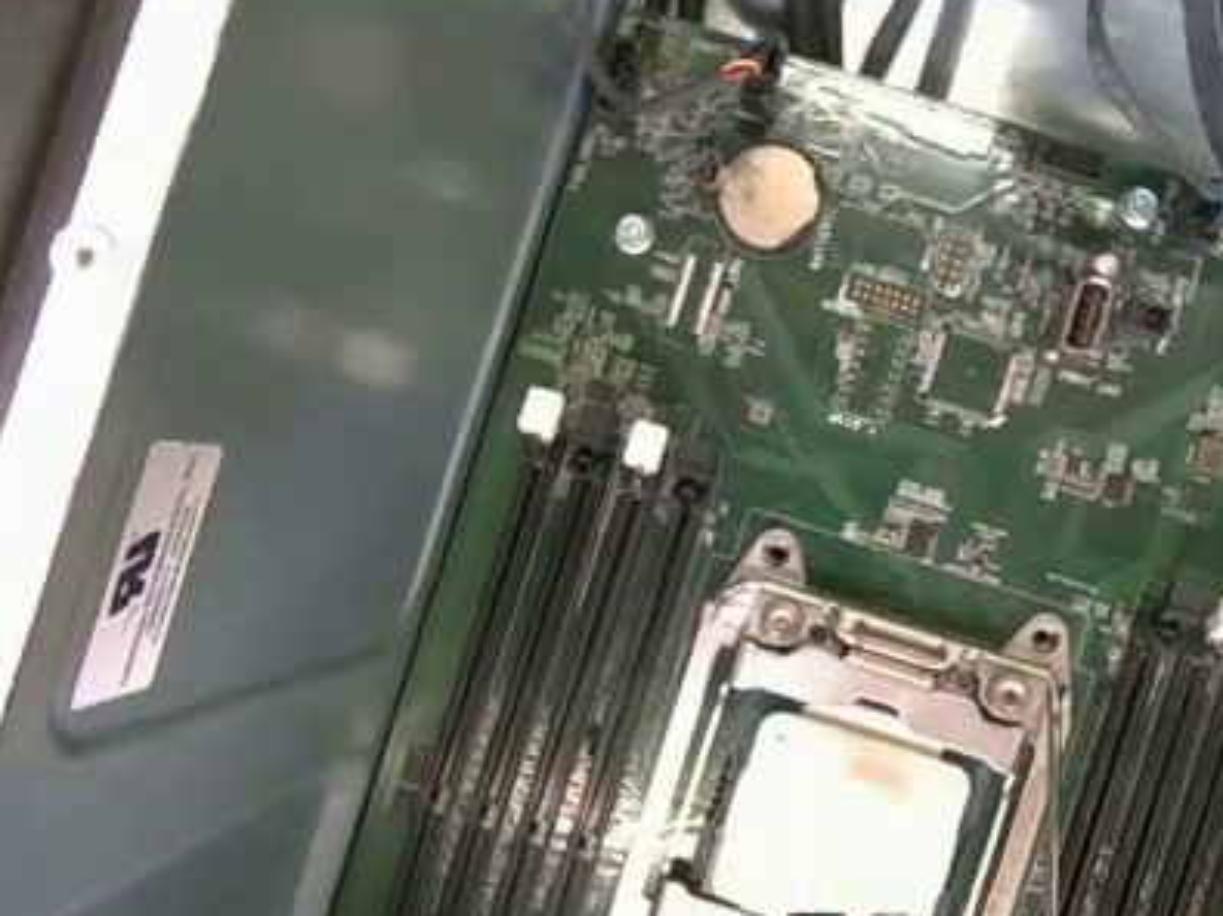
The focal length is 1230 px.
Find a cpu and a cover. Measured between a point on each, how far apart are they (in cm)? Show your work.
Cpu: at (840, 818), depth ≈ 23.5 cm
Cover: at (883, 648), depth ≈ 23.8 cm
Difference across the image ≈ 3.3 cm
Depth difference = 23.8 - 23.5 = 0.3 cm
Straight-line distance = sqrt(difference across the image^2 + depth difference^2) = sqrt(3.3^2 + 0.3^2) = 3.3 cm
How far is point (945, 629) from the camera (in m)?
0.244
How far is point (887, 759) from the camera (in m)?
0.236
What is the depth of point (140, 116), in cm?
9.6
